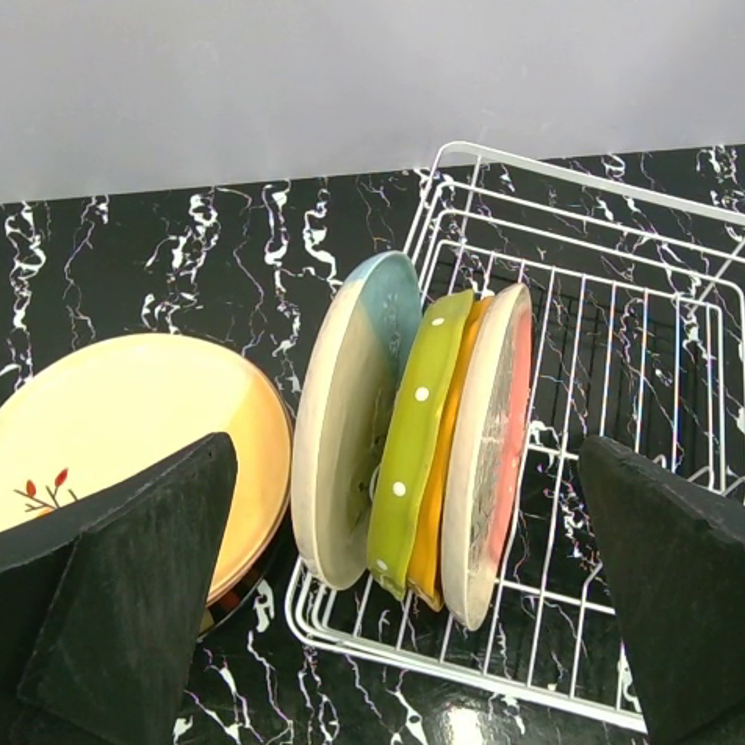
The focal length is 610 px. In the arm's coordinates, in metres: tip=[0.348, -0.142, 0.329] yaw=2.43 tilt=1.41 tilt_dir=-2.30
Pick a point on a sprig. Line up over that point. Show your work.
Sprig: pixel (52, 495)
Spot straight below the gripper: (364, 641)
Offset right in the picture ≈ -0.209 m
Offset up in the picture ≈ 0.074 m
Picture right, in the arm's axes = (cos(yaw), sin(yaw)) = (cos(2.43), sin(2.43)) = (-0.757, 0.653)
Picture up, in the arm's axes = (-sin(yaw), cos(yaw)) = (-0.653, -0.757)
Move = offset right × picture right + offset up × picture up = -0.209 × (-0.757, 0.653) + 0.074 × (-0.653, -0.757) = (0.110, -0.192) m
New position = tip + move = (0.348, -0.142) + (0.110, -0.192) = (0.458, -0.334) m
Length of the move = √(0.110² + (-0.192)²) = 0.221 m
Lined up to begin with (within 0.02 m)? 0.221 ≥ 0.02, so no
